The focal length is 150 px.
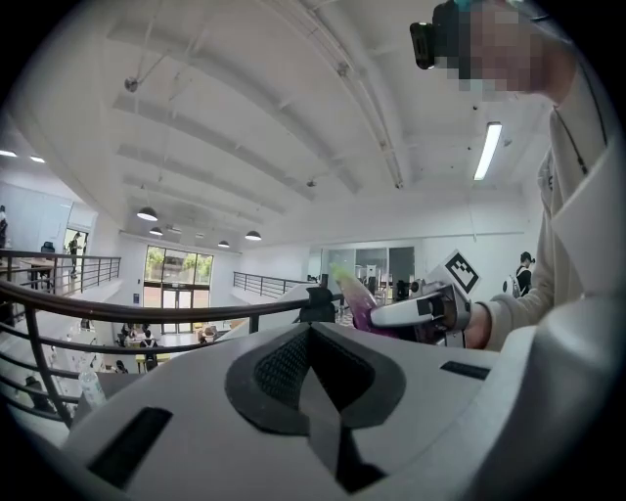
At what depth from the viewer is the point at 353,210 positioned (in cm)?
403.3

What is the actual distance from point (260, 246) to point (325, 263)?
306.8cm

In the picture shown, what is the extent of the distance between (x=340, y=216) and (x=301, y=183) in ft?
5.075

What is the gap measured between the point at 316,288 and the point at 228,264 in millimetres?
7706

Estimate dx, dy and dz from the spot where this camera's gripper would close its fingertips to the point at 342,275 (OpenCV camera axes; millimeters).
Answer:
(44, -9, 118)

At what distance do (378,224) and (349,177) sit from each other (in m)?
1.426

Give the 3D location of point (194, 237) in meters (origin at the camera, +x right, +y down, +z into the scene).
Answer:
(-5.425, -0.498, 5.815)

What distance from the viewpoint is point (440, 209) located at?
2.589m

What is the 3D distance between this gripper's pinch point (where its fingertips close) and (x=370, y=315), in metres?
0.096

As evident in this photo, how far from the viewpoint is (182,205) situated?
4749 mm

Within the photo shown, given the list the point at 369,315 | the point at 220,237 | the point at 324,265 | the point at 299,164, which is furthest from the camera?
the point at 220,237

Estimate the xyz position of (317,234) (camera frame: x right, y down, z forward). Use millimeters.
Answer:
(236, -442, 4730)

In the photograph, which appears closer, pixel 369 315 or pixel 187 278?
pixel 369 315

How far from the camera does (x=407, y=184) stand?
304.2cm

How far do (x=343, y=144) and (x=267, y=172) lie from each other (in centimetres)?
203.7

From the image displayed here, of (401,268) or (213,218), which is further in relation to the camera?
(213,218)

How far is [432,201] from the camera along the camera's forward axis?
2719 mm

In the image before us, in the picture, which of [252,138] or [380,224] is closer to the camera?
[252,138]

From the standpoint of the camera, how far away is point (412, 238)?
2973 millimetres

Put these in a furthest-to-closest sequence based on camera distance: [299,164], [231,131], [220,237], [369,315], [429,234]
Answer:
[220,237] → [299,164] → [429,234] → [231,131] → [369,315]

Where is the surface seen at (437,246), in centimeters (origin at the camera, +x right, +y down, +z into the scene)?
(276.1, -3.9, 258.6)

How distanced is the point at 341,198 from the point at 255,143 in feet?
9.249

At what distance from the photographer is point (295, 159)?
10.443ft

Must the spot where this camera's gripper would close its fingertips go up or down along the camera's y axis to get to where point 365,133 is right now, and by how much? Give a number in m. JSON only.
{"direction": "up", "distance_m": 2.123}

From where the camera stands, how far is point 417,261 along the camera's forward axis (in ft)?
13.315

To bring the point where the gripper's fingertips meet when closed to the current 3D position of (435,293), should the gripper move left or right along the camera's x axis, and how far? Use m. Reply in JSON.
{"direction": "right", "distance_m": 0.155}

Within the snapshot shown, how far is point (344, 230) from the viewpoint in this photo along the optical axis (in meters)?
4.127
